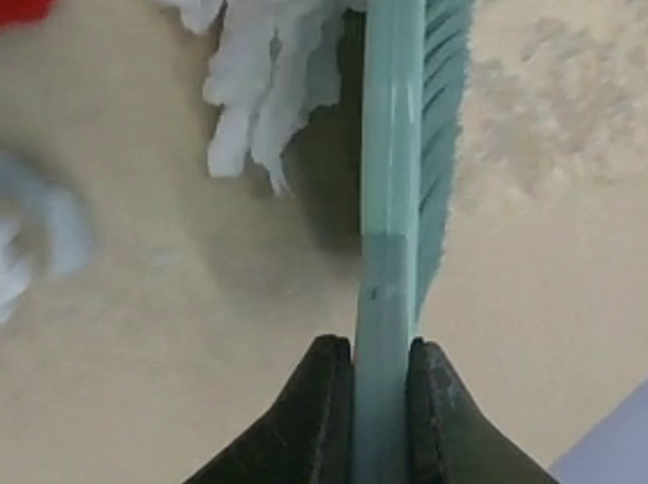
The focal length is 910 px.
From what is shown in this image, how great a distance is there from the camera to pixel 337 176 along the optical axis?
0.26 m

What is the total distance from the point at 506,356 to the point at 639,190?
0.08 meters

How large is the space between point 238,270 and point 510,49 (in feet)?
0.34

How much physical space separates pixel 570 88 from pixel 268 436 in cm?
22.2

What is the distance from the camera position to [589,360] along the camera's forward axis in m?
0.38

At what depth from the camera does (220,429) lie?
0.901 feet

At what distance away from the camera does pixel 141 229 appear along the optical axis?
22.8cm

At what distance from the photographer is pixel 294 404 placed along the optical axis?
0.11m

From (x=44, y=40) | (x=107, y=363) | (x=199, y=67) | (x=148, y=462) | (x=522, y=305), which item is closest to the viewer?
(x=44, y=40)

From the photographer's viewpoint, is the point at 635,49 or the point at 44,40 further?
the point at 635,49

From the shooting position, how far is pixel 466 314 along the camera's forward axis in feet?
1.03

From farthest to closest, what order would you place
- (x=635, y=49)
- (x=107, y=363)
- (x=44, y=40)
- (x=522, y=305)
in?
(x=522, y=305), (x=635, y=49), (x=107, y=363), (x=44, y=40)

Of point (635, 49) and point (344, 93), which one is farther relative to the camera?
point (635, 49)

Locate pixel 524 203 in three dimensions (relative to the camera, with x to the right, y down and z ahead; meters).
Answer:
(0.069, -0.013, 0.306)

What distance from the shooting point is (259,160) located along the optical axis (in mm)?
238

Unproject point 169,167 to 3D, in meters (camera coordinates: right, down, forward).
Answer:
(-0.037, -0.018, 0.224)

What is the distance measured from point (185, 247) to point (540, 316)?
0.16m

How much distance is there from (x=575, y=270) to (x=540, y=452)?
0.10 metres

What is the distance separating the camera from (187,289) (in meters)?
0.24

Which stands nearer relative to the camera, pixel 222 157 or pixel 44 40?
pixel 44 40

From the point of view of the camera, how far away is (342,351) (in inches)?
5.38

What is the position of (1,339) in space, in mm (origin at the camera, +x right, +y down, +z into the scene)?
(-76, 23, 221)

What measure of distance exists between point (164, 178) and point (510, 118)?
0.381 ft
